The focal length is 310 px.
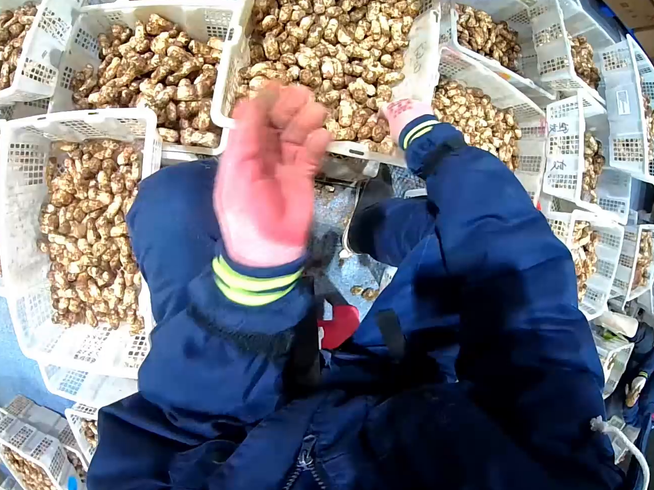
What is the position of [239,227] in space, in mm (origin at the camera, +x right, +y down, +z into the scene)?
(-59, -12, 203)

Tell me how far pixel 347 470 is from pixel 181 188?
11.44 inches

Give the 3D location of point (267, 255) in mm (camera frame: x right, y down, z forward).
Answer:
(-42, 8, 215)

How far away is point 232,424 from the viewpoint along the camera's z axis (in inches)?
9.20

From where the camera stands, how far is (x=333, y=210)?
2.679ft

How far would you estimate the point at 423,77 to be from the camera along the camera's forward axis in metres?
0.497

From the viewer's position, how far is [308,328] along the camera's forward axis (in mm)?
413

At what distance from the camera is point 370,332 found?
458mm

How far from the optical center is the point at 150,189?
0.957ft

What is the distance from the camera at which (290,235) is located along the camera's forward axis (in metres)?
0.230

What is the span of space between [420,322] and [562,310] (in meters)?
0.234

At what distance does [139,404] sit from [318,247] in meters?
0.649

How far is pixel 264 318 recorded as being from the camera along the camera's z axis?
0.704 ft

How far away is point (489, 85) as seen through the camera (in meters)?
0.702

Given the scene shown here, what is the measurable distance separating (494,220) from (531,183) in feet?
2.282

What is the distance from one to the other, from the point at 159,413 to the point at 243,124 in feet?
0.851

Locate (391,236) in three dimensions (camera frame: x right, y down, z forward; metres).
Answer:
(0.124, -0.016, 0.588)

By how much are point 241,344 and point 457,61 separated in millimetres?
840
